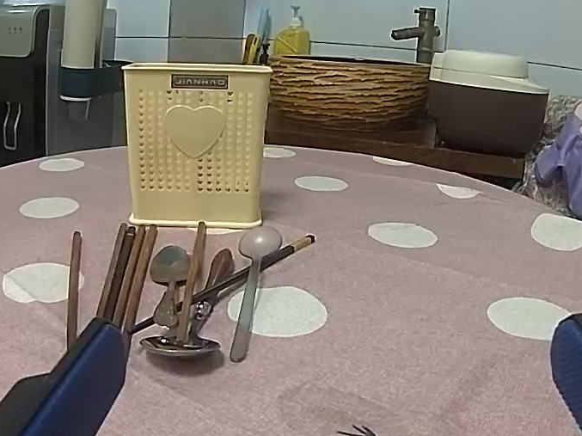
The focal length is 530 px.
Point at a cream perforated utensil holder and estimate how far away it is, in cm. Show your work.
Position in the image: (198, 120)
Edges: (128, 143), (262, 147)
Apparent size = √((262 - 128)² + (147 - 143)²) = 134 px
Actual size ≈ 13.1 cm
Depth = focal length · actual size / apparent size = 530 · 13.1 / 134 = 51.8 cm
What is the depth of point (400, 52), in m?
1.439
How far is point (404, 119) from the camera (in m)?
1.137
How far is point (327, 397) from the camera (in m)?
0.271
